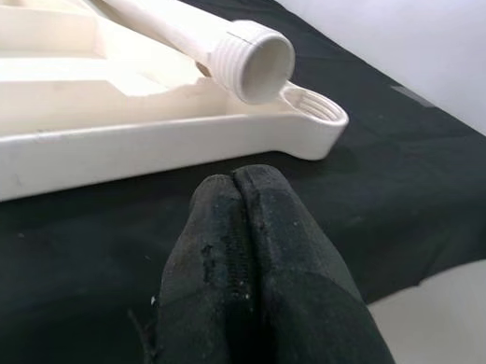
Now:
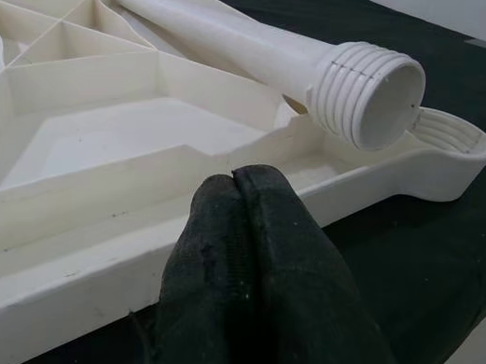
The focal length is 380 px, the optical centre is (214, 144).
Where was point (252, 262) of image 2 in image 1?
on the gripper
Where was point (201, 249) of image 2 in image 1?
on the gripper
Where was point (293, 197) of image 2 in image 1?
on the gripper
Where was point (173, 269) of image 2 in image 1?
on the gripper
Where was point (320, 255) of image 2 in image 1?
on the gripper
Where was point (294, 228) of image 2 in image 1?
on the gripper
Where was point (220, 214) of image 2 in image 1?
on the gripper
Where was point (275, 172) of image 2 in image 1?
on the gripper
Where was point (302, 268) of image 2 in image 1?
on the gripper
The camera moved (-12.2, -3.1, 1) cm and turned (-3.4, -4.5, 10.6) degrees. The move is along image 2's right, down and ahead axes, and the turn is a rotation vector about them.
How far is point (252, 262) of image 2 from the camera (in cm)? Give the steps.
Match in image 1: it moves with the camera, so can't triangulate
Depth: about 6.3 cm
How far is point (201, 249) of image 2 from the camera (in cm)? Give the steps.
Match in image 1: it moves with the camera, so can't triangulate
Depth: about 6.4 cm
